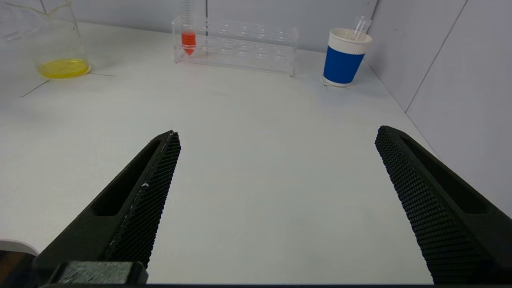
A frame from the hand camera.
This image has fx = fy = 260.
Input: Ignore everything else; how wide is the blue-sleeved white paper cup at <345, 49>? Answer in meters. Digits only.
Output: 0.063
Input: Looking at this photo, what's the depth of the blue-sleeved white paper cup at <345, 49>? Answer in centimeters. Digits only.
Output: 45.2
